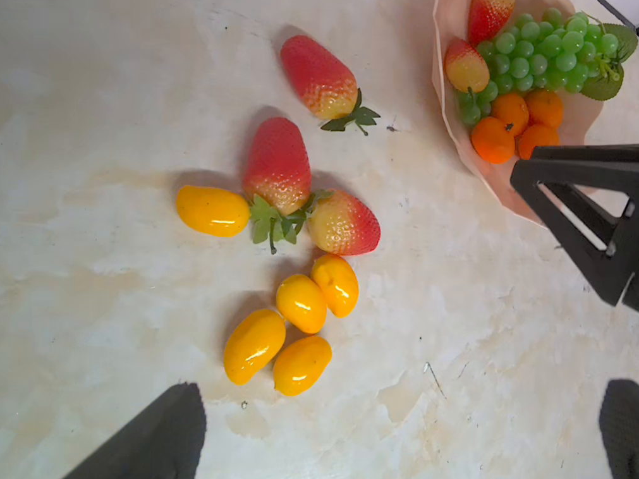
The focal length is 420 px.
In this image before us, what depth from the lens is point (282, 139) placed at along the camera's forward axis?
26.2 cm

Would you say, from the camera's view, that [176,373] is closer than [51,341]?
No

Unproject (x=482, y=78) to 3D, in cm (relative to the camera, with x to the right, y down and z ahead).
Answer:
(13.8, -12.8, 32.8)

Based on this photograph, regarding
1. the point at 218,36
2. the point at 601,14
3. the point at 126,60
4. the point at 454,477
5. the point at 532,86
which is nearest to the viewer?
the point at 126,60

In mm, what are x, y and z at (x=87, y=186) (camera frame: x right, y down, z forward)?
(-112, -27, 234)

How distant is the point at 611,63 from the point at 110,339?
0.440 m

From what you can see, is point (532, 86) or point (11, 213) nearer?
point (11, 213)

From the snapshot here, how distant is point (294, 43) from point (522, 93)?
0.245m

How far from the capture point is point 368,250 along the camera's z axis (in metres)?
0.295

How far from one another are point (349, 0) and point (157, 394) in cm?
27.9

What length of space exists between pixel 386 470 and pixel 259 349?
0.453 ft

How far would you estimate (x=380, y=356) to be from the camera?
1.044 ft

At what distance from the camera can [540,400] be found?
1.348 ft

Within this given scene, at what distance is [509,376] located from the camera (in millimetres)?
388

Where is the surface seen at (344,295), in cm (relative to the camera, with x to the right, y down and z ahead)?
(1.9, 3.2, 28.1)

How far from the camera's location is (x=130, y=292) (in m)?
0.243

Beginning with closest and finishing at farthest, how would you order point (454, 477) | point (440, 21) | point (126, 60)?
point (126, 60) < point (440, 21) < point (454, 477)

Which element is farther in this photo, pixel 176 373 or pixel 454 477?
pixel 454 477

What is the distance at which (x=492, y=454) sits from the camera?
37.2 cm

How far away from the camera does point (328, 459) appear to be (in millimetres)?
295

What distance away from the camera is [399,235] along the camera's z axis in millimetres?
332

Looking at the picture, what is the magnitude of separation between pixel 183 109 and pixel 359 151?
12.5 cm

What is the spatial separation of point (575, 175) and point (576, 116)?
27.0 centimetres
